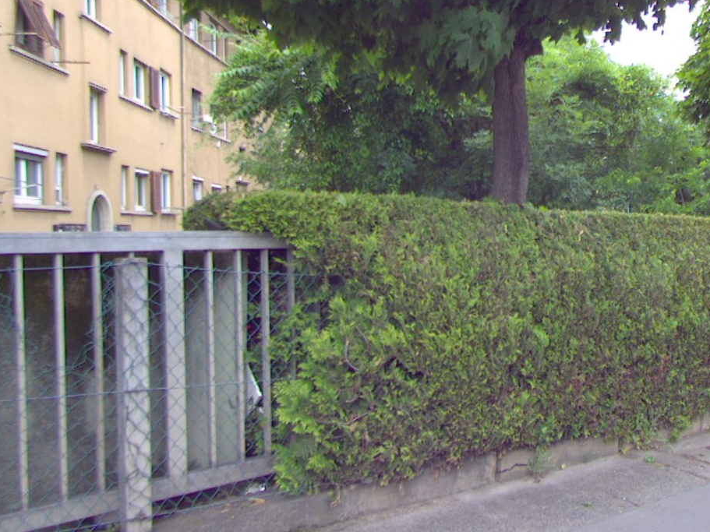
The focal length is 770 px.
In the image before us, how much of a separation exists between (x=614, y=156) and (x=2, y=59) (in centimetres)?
1150

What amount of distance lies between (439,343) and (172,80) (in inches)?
919

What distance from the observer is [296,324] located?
12.3 ft

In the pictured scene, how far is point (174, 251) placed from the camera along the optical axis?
3.43 metres

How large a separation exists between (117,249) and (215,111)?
10.2 meters

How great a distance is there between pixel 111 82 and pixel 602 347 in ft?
60.5

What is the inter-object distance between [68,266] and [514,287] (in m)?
2.28

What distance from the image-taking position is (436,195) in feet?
14.2

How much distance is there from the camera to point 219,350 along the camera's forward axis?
372 cm

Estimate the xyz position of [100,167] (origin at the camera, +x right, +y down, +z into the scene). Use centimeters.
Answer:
(-615, -233, 2006)

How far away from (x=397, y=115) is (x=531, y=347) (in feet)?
30.1

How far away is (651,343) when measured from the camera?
5.04 meters

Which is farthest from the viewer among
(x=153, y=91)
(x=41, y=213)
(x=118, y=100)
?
(x=153, y=91)

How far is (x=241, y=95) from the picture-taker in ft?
39.4

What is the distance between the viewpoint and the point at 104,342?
3.37 metres

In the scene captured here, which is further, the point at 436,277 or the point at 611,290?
the point at 611,290

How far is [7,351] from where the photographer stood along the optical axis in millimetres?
3187

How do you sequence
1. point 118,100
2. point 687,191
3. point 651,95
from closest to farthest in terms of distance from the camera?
point 651,95, point 687,191, point 118,100

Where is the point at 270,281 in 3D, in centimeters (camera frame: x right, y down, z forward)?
(-40, 7, 384)

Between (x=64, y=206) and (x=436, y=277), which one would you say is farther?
(x=64, y=206)

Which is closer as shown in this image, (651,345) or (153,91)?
(651,345)

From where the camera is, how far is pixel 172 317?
136 inches

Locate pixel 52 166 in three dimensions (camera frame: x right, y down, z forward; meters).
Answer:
(-6.35, -2.05, 17.53)
